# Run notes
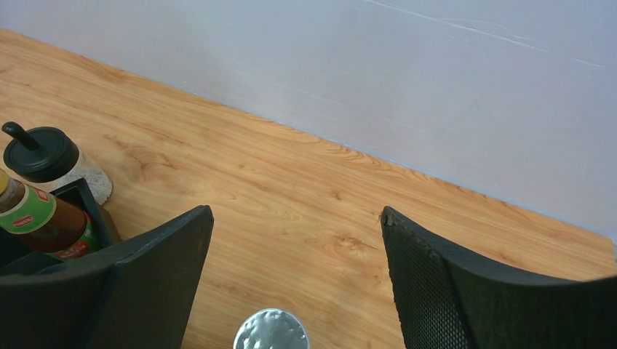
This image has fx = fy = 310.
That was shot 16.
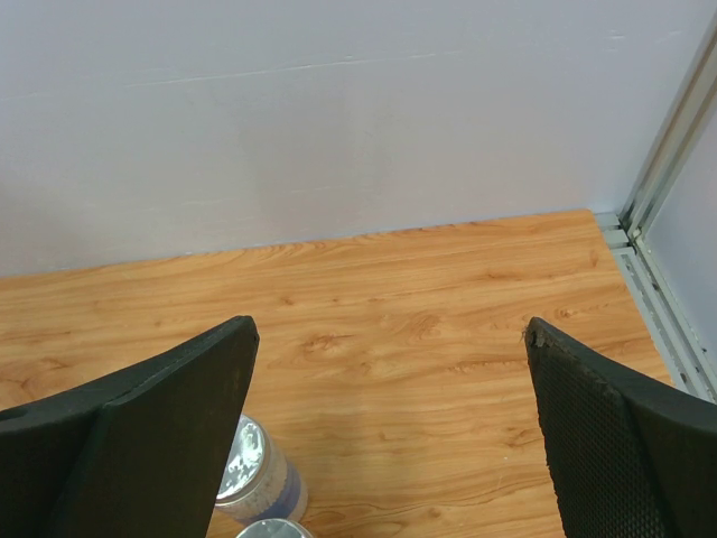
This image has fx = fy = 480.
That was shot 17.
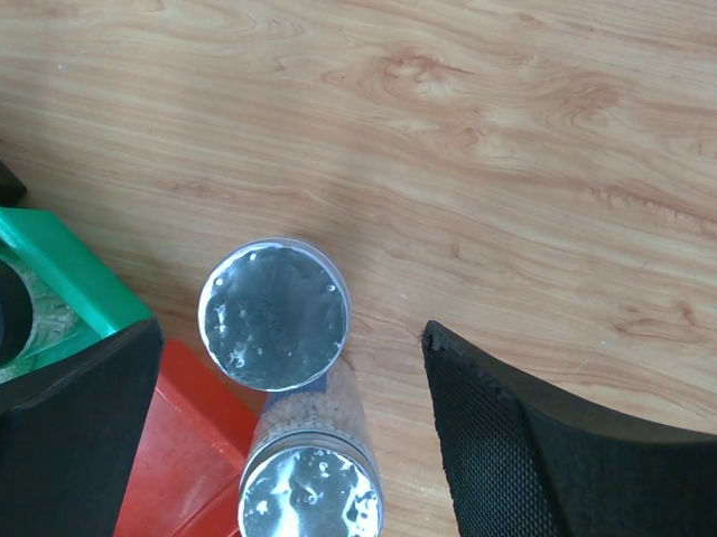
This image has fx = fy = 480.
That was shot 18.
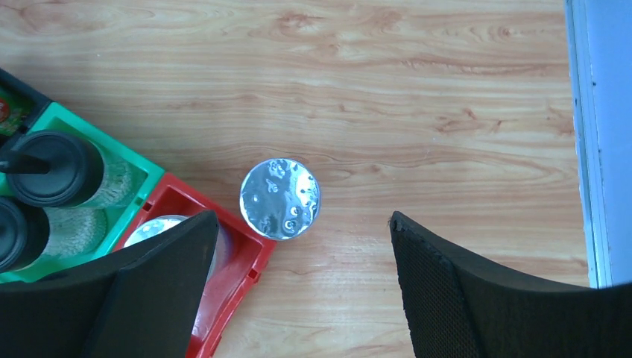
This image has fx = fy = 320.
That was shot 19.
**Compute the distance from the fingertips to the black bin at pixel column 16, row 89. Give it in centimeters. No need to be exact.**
32 centimetres

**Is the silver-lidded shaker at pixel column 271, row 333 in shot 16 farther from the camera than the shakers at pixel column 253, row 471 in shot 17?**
no

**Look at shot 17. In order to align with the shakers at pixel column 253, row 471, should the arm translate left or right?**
left

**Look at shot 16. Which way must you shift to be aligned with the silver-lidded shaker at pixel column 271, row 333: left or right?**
left

